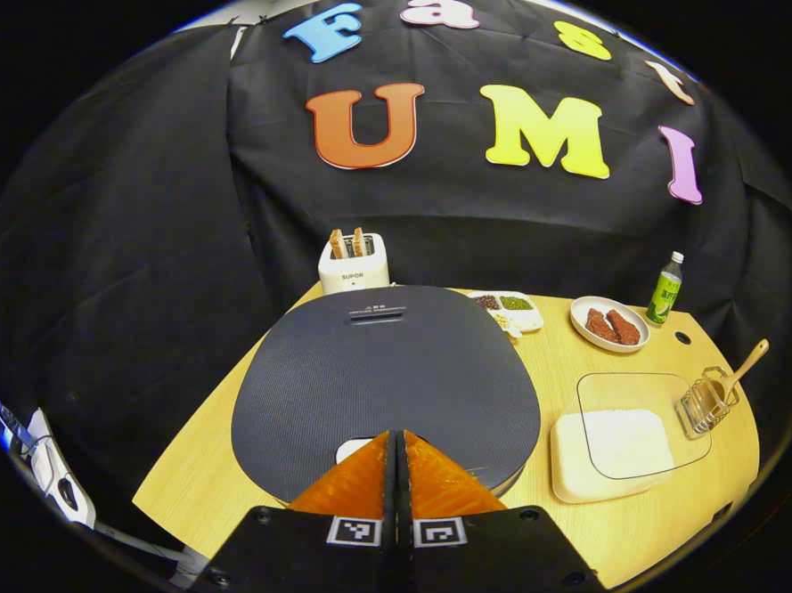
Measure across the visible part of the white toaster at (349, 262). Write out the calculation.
True span: about 11.9 cm
Endpoints: (318, 267), (386, 258)
Apparent span = sqrt((386 - 318)^2 + (267 - 258)^2) = 69 px
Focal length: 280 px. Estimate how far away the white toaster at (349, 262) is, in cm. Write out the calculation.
Depth = focal length * true span / apparent span = 280 * 11.9 / 69 = 48.3 cm
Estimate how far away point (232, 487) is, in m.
0.252
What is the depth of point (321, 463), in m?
0.132
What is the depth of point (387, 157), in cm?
58.2
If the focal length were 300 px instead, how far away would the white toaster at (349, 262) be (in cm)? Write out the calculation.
Depth = focal length * true span / apparent span = 300 * 11.9 / 69 = 51.7 cm
